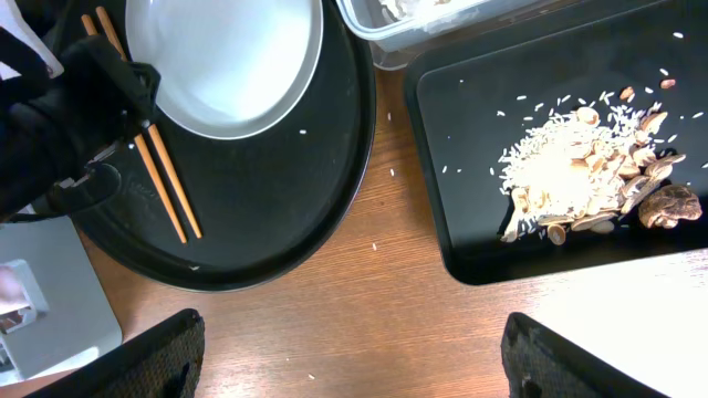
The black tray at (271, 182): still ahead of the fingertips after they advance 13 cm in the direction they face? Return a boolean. True
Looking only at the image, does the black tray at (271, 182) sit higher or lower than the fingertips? Higher
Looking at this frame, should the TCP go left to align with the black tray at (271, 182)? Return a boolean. True
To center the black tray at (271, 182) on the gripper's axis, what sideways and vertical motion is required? Left by 7.8 cm / down by 5.9 cm
